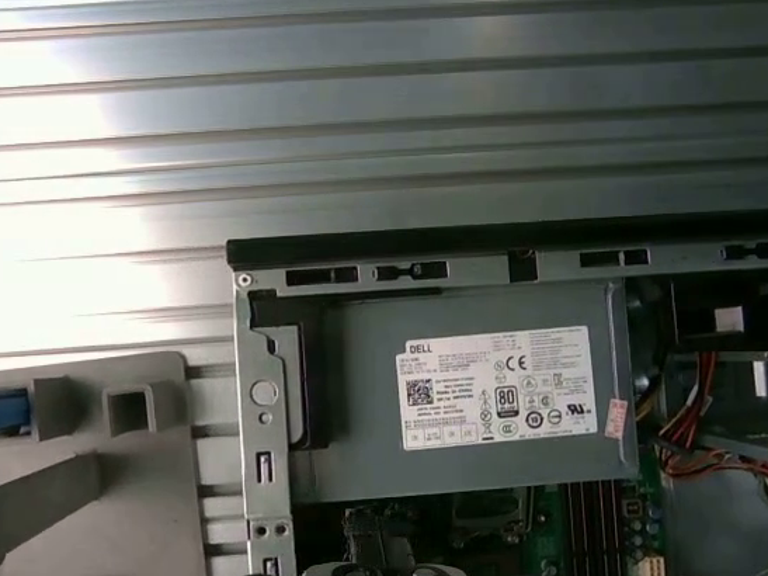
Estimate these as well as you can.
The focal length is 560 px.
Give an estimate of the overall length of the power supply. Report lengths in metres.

0.121 m

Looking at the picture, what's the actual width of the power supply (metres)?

0.078 m

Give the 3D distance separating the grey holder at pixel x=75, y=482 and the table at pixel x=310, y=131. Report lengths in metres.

0.270 m

